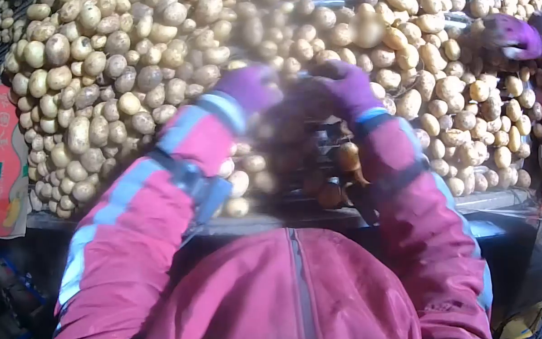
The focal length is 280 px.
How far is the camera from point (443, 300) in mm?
219

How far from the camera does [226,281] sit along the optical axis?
23.2cm

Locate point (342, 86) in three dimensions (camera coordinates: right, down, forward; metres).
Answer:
(0.104, -0.122, 0.389)

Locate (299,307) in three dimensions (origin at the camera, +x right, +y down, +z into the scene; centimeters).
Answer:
(2.2, 10.3, 19.0)

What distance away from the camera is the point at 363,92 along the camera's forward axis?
396 mm

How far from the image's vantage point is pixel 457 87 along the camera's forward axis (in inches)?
17.98

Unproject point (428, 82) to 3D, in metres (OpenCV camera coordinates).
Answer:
(0.306, -0.170, 0.463)

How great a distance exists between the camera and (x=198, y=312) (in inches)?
7.76

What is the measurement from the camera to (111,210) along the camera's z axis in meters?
0.271

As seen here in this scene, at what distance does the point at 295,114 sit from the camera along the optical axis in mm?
493

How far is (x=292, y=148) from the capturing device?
0.506m

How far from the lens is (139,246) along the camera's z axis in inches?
10.81
